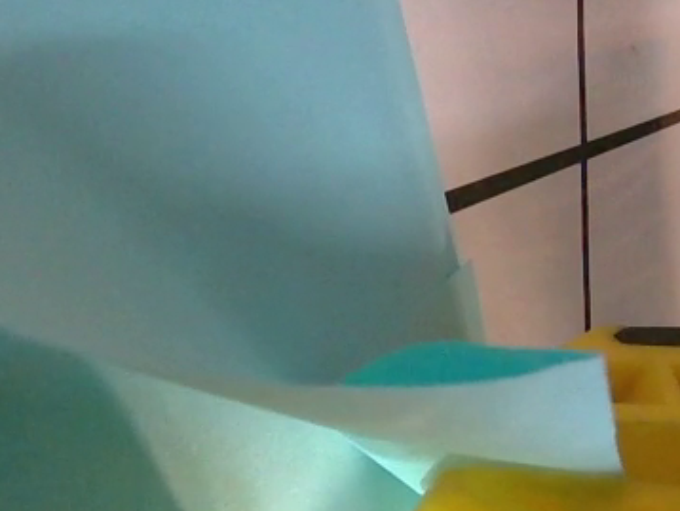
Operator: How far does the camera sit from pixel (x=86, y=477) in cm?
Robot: Depth: 7.3 cm.
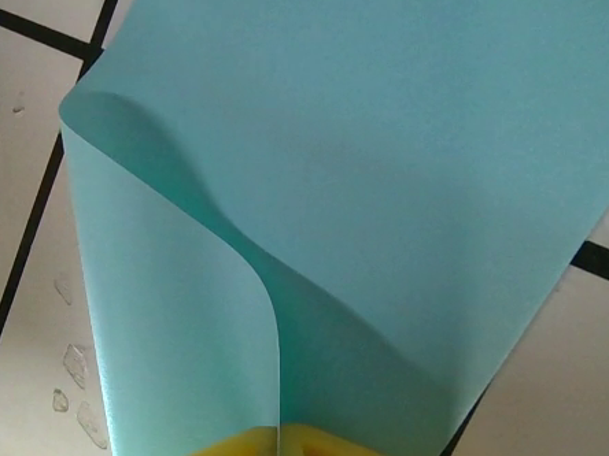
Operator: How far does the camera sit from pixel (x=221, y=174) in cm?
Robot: Depth: 10.2 cm.
